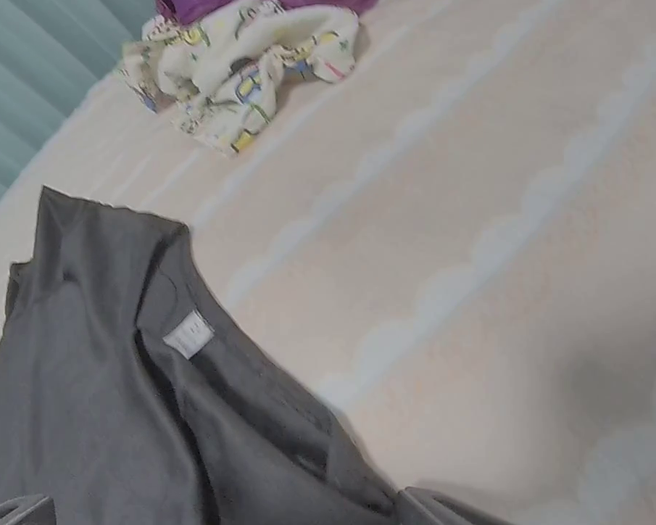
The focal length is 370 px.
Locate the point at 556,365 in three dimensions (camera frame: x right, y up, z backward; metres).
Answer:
(0.069, -0.028, -0.107)

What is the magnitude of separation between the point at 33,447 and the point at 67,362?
0.062 metres

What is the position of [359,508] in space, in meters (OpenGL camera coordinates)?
(0.013, -0.071, -0.099)

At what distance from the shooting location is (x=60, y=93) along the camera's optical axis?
115.8cm

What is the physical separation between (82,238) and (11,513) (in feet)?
0.857

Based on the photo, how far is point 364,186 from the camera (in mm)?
185

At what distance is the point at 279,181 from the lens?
21.6 centimetres

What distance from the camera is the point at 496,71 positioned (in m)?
0.190

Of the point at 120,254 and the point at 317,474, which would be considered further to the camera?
the point at 120,254

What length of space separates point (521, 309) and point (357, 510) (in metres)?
0.081

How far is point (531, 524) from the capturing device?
0.276 feet

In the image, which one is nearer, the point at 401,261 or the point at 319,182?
the point at 401,261

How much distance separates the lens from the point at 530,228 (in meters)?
0.136

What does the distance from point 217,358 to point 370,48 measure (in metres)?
0.233

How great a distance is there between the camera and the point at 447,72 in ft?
0.678

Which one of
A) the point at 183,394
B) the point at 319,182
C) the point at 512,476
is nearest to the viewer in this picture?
the point at 512,476

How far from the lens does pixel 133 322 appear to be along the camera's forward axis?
0.195 metres

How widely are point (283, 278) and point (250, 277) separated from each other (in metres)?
0.019

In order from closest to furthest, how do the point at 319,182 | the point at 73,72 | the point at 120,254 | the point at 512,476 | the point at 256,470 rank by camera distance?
the point at 512,476
the point at 256,470
the point at 319,182
the point at 120,254
the point at 73,72

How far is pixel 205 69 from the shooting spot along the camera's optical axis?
0.947 feet

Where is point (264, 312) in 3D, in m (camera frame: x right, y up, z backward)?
(-0.028, -0.022, -0.166)

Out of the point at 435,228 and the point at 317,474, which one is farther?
the point at 435,228
